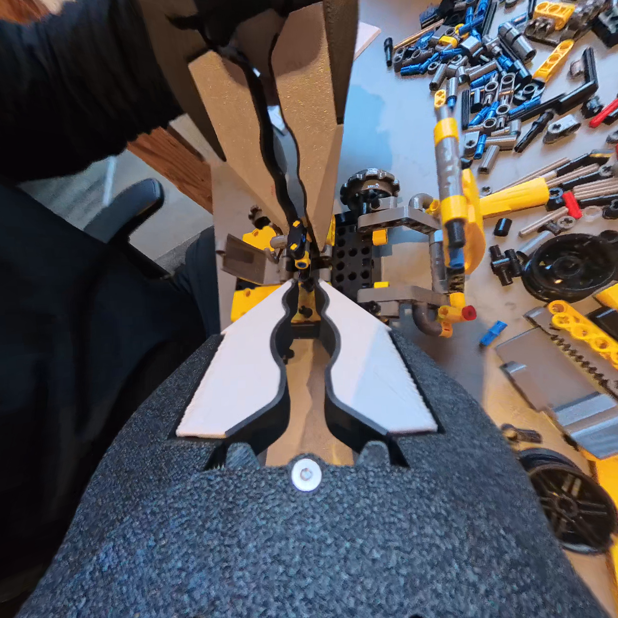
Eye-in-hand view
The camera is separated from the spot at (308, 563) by 41 mm.
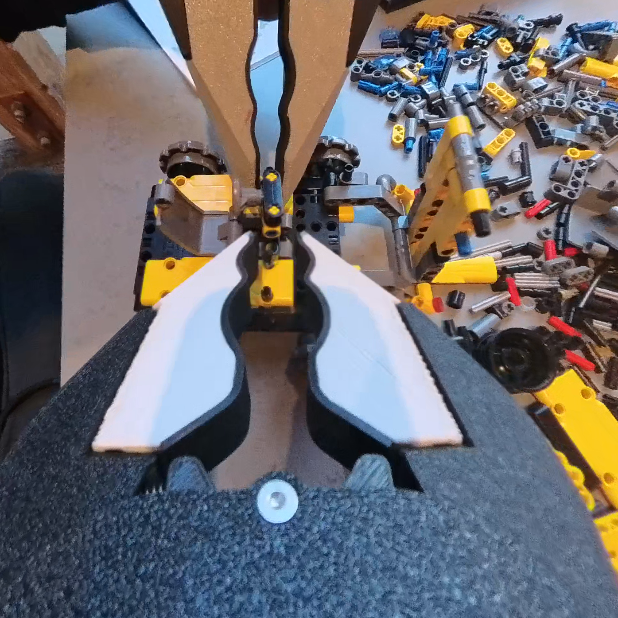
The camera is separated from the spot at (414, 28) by 256 mm.
